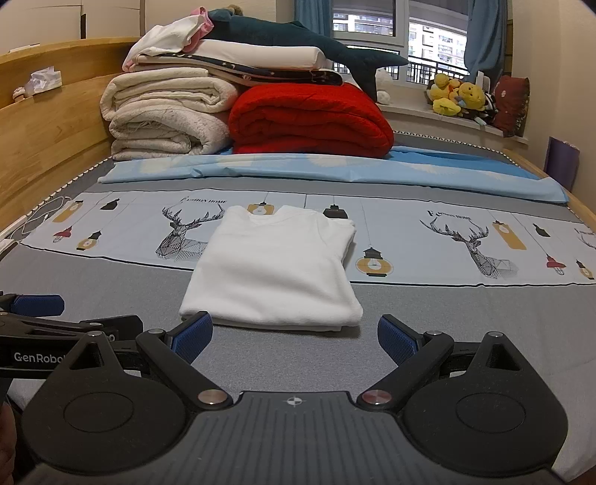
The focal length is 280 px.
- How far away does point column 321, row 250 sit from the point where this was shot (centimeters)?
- ~41.5 cm
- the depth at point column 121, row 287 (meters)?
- ~0.416 m
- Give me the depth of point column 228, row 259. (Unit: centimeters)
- ~40.8 cm
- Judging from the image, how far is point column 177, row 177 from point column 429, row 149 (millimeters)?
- ~1042 mm
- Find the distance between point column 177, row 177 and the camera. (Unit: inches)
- ~31.9 in
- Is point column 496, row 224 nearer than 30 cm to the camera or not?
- no
